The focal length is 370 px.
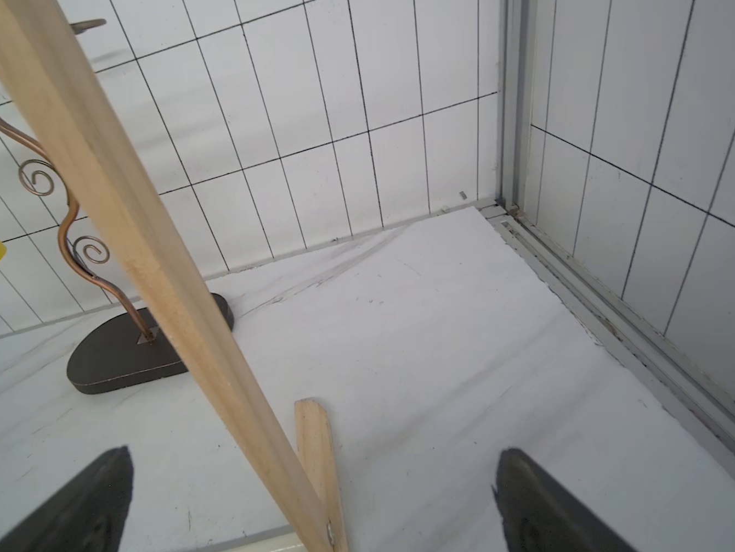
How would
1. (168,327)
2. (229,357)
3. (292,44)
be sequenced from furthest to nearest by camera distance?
1. (292,44)
2. (229,357)
3. (168,327)

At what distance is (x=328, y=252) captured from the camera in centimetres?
54.5

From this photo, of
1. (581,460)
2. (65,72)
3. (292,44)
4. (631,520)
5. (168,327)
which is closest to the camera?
(65,72)

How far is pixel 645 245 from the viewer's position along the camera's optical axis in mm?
393

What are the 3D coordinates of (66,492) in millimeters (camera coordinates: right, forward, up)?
(-61, 68, -41)

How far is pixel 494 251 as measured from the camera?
19.19 inches

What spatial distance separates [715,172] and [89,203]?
1.303 feet

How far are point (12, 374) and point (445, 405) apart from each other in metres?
0.58

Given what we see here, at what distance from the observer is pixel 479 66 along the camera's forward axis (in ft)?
1.59

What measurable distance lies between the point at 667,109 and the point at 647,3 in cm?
7.8

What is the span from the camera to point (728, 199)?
305mm

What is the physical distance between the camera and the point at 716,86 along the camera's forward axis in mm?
287

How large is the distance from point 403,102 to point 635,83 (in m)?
0.24

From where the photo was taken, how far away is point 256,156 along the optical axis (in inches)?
19.38

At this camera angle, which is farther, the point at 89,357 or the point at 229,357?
the point at 89,357

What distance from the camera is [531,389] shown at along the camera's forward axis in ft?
1.13

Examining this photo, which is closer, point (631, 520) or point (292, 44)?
point (631, 520)

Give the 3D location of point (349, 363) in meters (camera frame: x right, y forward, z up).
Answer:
(-0.022, 0.392, -0.085)

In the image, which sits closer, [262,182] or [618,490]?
[618,490]

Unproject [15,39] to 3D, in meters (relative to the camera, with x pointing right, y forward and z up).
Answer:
(-0.081, 0.071, 0.051)

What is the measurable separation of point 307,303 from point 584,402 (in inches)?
11.60

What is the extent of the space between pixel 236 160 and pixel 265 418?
1.330 ft

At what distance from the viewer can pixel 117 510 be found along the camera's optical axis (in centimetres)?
8.0
